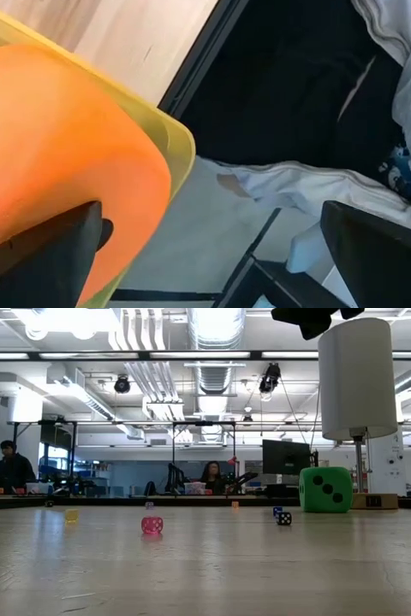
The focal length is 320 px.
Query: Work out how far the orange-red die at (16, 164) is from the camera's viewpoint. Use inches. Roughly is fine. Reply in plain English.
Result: Roughly 3in.
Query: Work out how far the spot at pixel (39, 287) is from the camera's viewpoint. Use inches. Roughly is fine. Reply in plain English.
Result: Roughly 3in.
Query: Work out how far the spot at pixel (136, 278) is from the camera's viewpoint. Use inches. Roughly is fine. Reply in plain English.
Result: Roughly 60in.
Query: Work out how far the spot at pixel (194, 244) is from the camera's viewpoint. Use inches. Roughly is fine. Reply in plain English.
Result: Roughly 65in.
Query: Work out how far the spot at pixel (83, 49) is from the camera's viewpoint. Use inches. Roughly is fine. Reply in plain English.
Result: Roughly 6in.
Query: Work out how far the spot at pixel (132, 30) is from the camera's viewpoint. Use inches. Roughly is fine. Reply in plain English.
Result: Roughly 7in.
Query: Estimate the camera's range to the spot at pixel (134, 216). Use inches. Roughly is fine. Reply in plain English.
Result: Roughly 5in from the viewpoint.
